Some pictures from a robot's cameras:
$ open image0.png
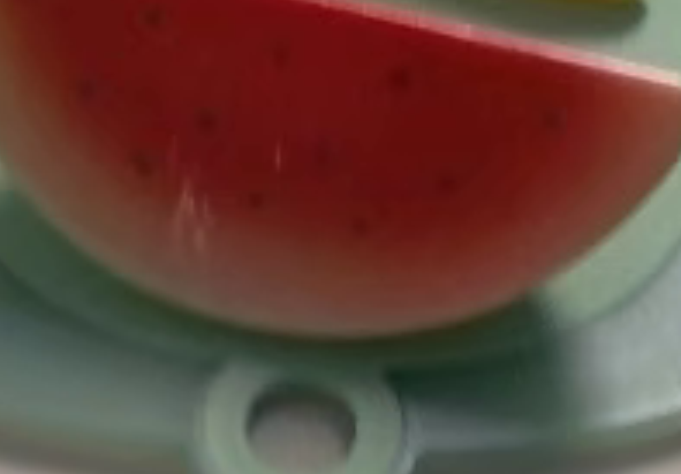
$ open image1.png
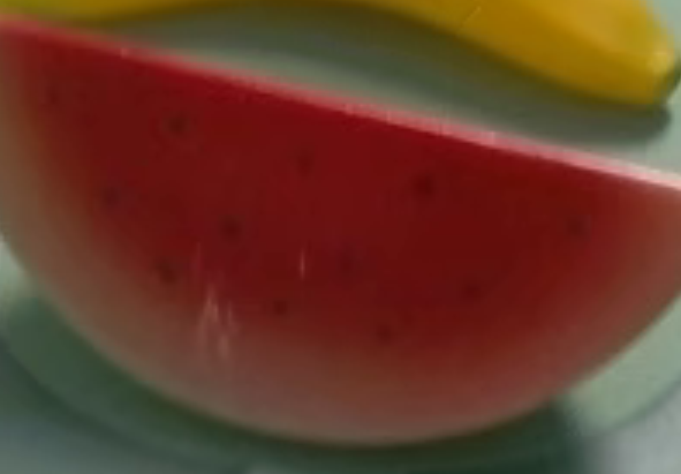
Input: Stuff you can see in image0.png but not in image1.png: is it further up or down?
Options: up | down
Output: down
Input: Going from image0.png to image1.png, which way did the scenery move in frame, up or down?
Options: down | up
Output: down
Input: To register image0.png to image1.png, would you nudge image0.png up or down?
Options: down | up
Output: down
